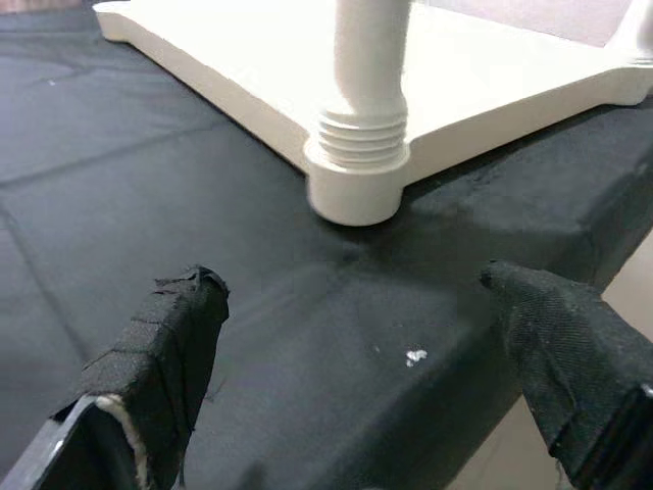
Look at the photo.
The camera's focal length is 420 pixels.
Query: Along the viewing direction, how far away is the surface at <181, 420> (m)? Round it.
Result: 0.08 metres
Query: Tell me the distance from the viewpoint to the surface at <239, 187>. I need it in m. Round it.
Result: 0.27 metres
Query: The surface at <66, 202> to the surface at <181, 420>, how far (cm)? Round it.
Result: 23 centimetres
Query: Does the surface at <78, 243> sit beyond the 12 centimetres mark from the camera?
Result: yes
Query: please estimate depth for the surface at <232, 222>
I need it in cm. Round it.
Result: 24 centimetres
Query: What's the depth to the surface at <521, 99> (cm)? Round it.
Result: 28 centimetres
